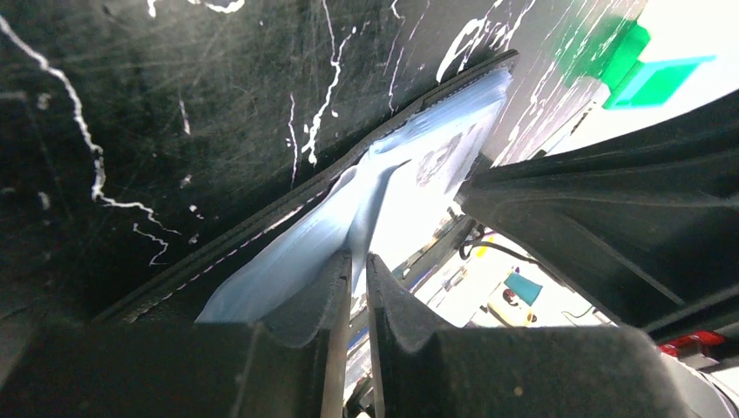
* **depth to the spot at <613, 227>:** 5.2 in.
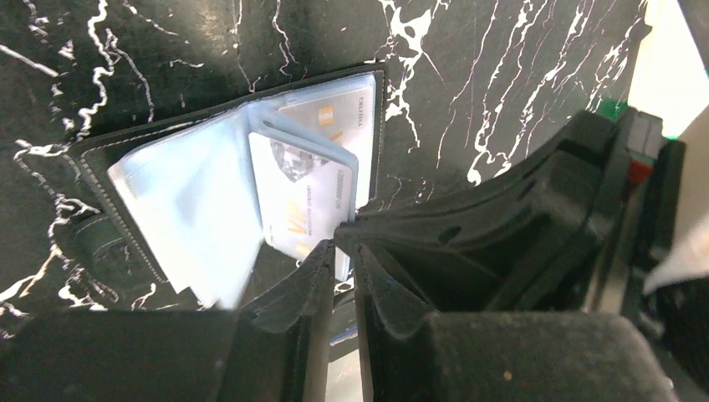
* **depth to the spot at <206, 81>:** 6.3 in.
